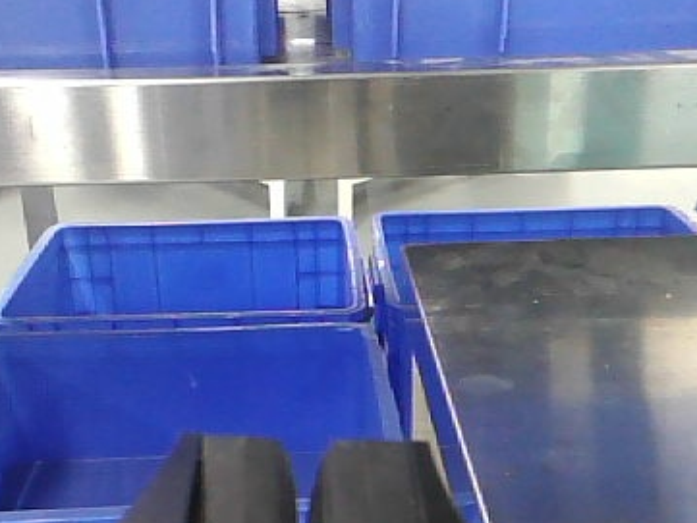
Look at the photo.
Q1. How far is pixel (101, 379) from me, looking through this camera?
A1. Somewhere near 41.2 inches.

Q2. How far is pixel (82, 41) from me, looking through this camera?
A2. Somewhere near 22.7 inches.

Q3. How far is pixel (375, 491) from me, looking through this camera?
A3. Somewhere near 4.0 inches.

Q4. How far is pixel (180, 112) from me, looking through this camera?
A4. Somewhere near 21.3 inches.

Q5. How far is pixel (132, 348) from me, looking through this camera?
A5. Somewhere near 40.8 inches.

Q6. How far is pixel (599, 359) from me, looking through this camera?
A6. Somewhere near 17.8 inches.

